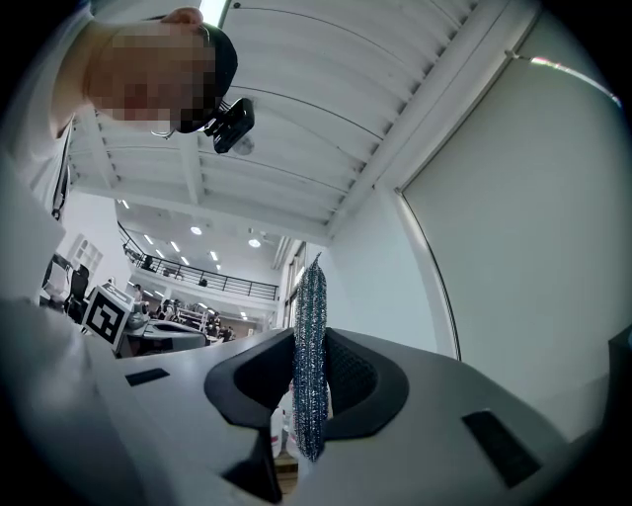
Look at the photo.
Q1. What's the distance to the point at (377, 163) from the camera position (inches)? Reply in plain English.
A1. From where the picture was taken, the point at (377, 163) is about 52.2 inches away.

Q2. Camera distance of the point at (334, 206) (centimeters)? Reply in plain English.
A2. The camera is separated from the point at (334, 206) by 201.0 centimeters.

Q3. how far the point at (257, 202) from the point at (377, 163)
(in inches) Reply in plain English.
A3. The Euclidean distance from the point at (257, 202) to the point at (377, 163) measures 62.1 inches.

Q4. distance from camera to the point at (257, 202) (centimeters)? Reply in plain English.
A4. Seen from the camera, the point at (257, 202) lies at a depth of 194.7 centimeters.

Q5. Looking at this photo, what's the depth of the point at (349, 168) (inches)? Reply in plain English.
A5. Seen from the camera, the point at (349, 168) lies at a depth of 61.3 inches.

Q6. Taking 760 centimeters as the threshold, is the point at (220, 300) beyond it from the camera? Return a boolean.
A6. False

